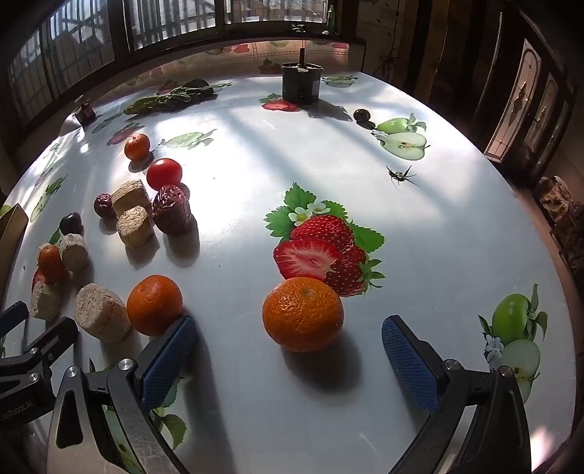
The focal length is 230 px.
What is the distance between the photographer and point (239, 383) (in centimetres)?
9.7

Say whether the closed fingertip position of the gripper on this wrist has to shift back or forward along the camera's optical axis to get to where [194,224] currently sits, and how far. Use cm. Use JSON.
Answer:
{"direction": "forward", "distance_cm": 2.2}

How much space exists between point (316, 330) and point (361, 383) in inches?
1.80

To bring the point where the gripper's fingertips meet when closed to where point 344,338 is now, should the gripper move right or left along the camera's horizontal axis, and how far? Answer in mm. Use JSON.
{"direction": "right", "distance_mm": 29}

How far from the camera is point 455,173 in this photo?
170 mm

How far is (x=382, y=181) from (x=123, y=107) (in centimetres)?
63.7

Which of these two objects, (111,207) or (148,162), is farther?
(148,162)

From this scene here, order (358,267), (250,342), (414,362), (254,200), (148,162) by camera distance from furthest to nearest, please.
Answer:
(148,162) > (254,200) > (358,267) > (250,342) > (414,362)

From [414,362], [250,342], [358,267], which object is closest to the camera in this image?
[414,362]

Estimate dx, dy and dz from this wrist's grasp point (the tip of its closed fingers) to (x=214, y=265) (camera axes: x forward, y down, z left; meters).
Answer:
(0.004, -0.028, 0.047)

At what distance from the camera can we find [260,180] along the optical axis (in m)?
0.177

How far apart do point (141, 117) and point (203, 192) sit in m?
0.309

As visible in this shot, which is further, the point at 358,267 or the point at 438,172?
the point at 438,172

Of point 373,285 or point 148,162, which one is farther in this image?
point 148,162

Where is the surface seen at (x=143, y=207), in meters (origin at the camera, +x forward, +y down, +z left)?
(0.154, -0.037, 0.119)

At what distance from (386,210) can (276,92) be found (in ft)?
0.990

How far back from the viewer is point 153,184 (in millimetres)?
155

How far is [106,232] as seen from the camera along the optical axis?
14.8cm

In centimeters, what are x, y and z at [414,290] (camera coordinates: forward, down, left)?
(12.5, 2.4, -7.9)

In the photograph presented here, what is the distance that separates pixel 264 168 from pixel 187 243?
3.67 inches

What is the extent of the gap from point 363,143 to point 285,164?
101 millimetres

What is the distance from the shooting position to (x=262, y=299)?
12.2 cm

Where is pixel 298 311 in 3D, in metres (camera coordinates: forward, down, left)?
(0.089, 0.024, -0.004)

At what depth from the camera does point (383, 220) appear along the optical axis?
0.155 metres

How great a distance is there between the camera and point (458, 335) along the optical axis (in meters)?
0.106

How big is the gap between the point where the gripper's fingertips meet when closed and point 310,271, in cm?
2.8

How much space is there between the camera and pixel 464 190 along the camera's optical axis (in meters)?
0.160
